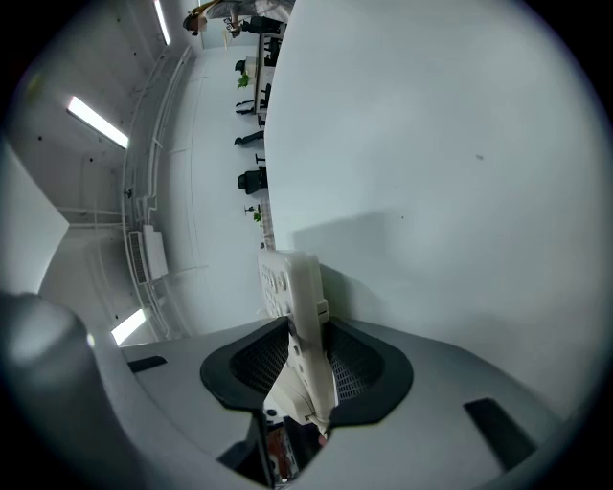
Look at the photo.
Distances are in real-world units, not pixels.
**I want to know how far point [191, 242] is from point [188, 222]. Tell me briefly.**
That's roughly 0.38 m.

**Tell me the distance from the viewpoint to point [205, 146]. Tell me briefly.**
I'd say 2.16 m.

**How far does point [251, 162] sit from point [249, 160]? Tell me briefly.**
roughly 0.06 m

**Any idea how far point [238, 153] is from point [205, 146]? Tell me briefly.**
They're about 0.72 m apart.

